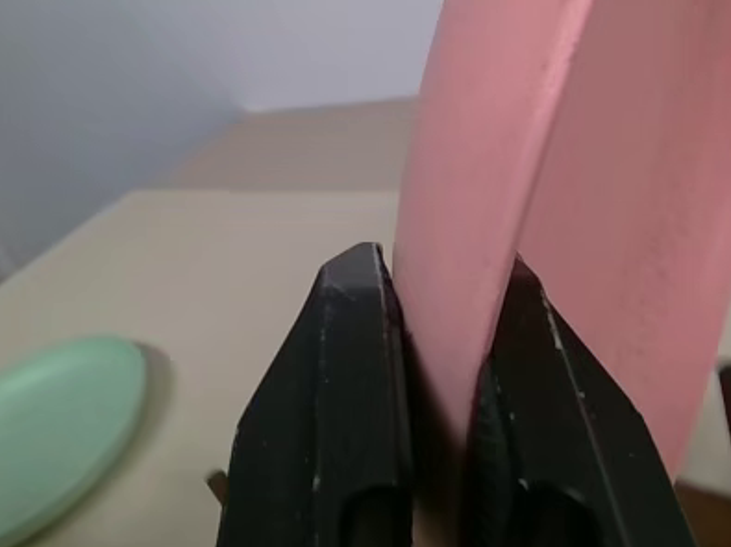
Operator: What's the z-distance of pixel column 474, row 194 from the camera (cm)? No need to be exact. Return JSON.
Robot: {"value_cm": 6}
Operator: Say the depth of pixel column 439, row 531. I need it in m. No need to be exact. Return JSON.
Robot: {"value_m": 0.07}
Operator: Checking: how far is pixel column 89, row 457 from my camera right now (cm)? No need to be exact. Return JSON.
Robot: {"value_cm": 46}
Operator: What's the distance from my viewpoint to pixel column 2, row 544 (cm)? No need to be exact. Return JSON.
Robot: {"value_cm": 41}
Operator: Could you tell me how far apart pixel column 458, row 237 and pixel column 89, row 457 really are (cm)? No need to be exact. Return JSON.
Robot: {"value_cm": 45}
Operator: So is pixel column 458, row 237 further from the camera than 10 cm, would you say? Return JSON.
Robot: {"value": false}
